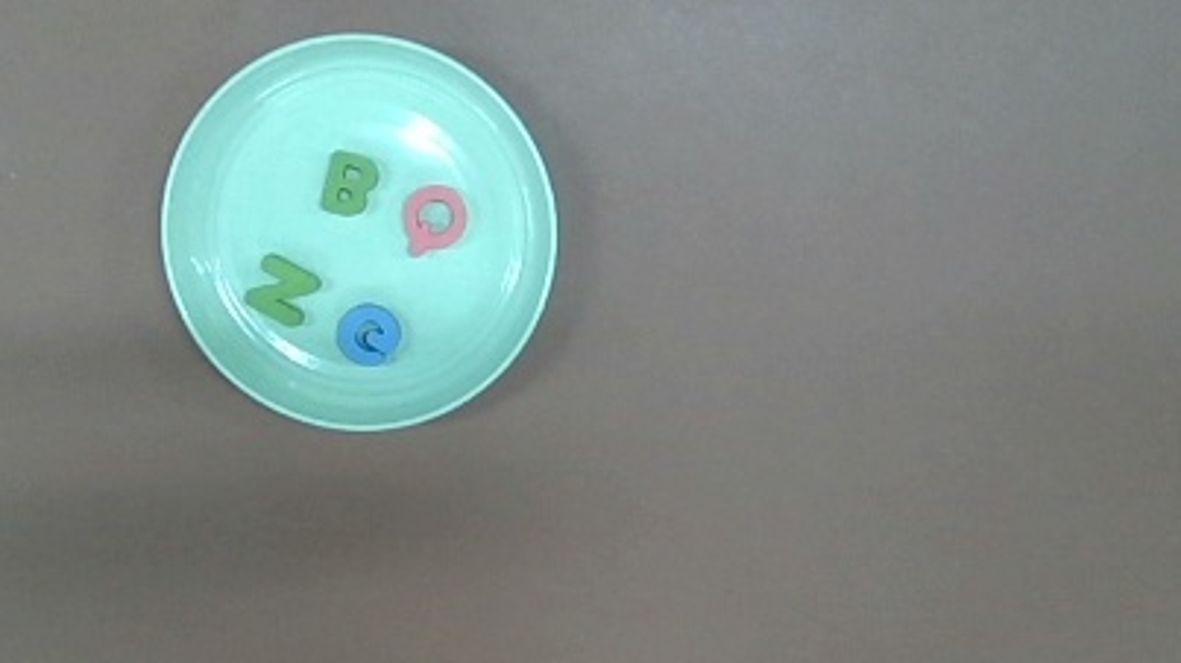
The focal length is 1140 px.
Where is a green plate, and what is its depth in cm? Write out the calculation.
Pixel: (232, 177)
Edge pixels: (162, 234), (558, 234)
Span in pixels = 558 - 162 = 396 px
Real span ≈ 19.9 cm
Distance from the camera = focal length * real span / span in pixels = 1140 * 19.9 / 396 = 57.3 cm
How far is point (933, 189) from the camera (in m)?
0.588
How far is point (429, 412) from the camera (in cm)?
58.3
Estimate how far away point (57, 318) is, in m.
0.602
